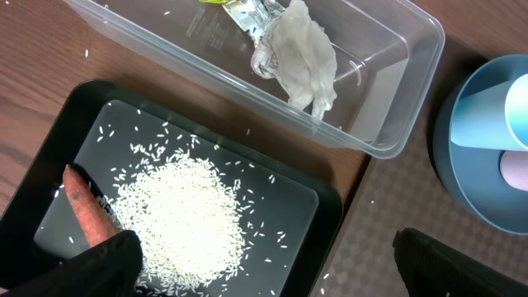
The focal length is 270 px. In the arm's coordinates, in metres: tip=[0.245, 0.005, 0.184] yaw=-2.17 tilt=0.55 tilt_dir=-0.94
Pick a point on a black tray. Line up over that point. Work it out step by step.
Black tray: at (299, 209)
Spot straight below the gripper: (228, 190)
Offset right in the picture ≈ 0.079 m
Offset up in the picture ≈ -0.022 m
Picture right, in the arm's axes = (cos(yaw), sin(yaw)) = (cos(-2.17), sin(-2.17)) = (-0.564, -0.826)
Picture up, in the arm's axes = (-sin(yaw), cos(yaw)) = (0.826, -0.564)
Move = offset right × picture right + offset up × picture up = 0.079 × (-0.564, -0.826) + (-0.022) × (0.826, -0.564) = (-0.063, -0.053) m
New position = tip + move = (0.245, 0.005) + (-0.063, -0.053) = (0.182, -0.048) m
Length of the move = √((-0.063)² + (-0.053)²) = 0.082 m
Lined up before moving (within 0.02 m)? 0.082 ≥ 0.02, so no
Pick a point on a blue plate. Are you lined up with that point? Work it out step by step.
Blue plate: at (473, 181)
Spot straight below the gripper: (228, 190)
Offset right in the picture ≈ 0.307 m
Offset up in the picture ≈ 0.008 m
Picture right, in the arm's axes = (cos(yaw), sin(yaw)) = (cos(-2.17), sin(-2.17)) = (-0.564, -0.826)
Picture up, in the arm's axes = (-sin(yaw), cos(yaw)) = (0.826, -0.564)
Move = offset right × picture right + offset up × picture up = 0.307 × (-0.564, -0.826) + 0.008 × (0.826, -0.564) = (-0.167, -0.258) m
New position = tip + move = (0.245, 0.005) + (-0.167, -0.258) = (0.078, -0.253) m
Length of the move = √((-0.167)² + (-0.258)²) = 0.307 m
Lined up (within 0.02 m)? 0.307 ≥ 0.02, so no
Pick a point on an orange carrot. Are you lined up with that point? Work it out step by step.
Orange carrot: at (96, 225)
Spot straight below the gripper: (228, 190)
Offset right in the picture ≈ -0.120 m
Offset up in the picture ≈ -0.030 m
Picture right, in the arm's axes = (cos(yaw), sin(yaw)) = (cos(-2.17), sin(-2.17)) = (-0.564, -0.826)
Picture up, in the arm's axes = (-sin(yaw), cos(yaw)) = (0.826, -0.564)
Move = offset right × picture right + offset up × picture up = -0.120 × (-0.564, -0.826) + (-0.030) × (0.826, -0.564) = (0.043, 0.116) m
New position = tip + move = (0.245, 0.005) + (0.043, 0.116) = (0.288, 0.121) m
Length of the move = √(0.043² + 0.116²) = 0.124 m
Lined up (within 0.02 m)? 0.124 ≥ 0.02, so no
